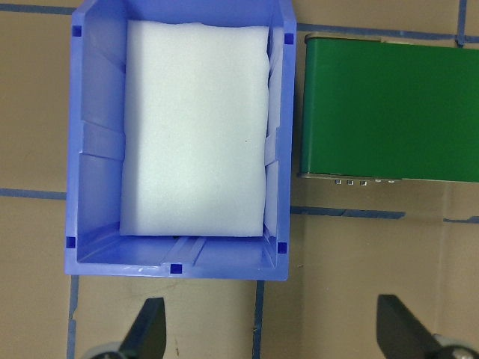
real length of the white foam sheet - 10 in
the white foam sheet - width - 7 in
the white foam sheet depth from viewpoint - 16 in
